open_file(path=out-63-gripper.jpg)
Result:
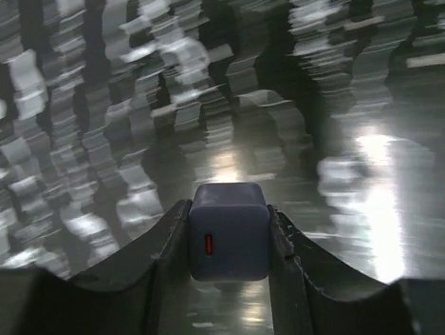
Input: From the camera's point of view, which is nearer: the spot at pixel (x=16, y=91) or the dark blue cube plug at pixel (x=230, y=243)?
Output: The dark blue cube plug at pixel (x=230, y=243) is the nearer one.
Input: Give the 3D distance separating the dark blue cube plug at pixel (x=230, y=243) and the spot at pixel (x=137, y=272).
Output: It's about 5.0 cm.
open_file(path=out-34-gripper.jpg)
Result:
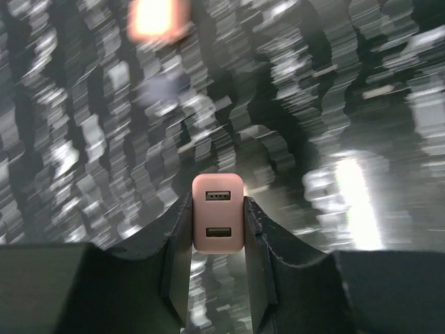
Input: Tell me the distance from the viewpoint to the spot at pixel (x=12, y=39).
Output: Roughly 37.2 cm from the viewpoint.
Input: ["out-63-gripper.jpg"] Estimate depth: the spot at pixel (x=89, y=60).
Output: Depth: 30.1 cm.
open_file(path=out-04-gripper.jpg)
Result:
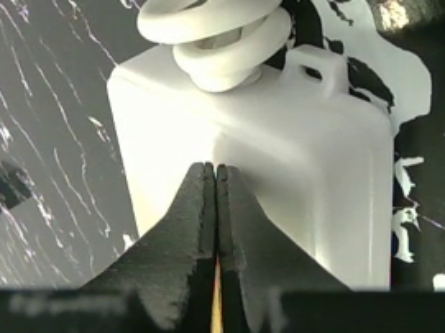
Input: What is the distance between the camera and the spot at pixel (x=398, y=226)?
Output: It's 16.6 cm away.
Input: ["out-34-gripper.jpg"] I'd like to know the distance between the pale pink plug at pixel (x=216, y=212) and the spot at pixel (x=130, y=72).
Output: Roughly 24.6 cm.
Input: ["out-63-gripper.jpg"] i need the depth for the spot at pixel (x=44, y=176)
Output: Roughly 32.7 cm.
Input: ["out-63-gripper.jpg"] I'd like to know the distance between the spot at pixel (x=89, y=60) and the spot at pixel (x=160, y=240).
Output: Best guess: 24.4 cm.
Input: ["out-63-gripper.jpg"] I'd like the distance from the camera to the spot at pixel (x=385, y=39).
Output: That's 24.2 cm.
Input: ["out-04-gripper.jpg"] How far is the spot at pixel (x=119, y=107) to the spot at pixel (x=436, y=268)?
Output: Roughly 9.3 cm.
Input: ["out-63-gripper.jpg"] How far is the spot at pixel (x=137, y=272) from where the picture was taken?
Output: Close to 7.9 cm.
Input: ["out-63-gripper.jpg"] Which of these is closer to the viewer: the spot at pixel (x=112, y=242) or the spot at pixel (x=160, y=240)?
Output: The spot at pixel (x=160, y=240) is the nearer one.
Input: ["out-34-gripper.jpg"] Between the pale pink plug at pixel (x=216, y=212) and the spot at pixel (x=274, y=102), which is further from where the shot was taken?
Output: The spot at pixel (x=274, y=102) is deeper.
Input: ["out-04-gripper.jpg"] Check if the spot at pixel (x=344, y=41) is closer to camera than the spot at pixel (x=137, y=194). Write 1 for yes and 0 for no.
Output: 1
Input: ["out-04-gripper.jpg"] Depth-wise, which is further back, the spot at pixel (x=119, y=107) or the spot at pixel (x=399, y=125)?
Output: Probably the spot at pixel (x=119, y=107).
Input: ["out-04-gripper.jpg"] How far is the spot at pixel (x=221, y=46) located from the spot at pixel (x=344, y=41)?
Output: That's roughly 2.9 cm.
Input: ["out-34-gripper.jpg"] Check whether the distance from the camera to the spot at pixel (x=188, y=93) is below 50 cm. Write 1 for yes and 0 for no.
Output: 1
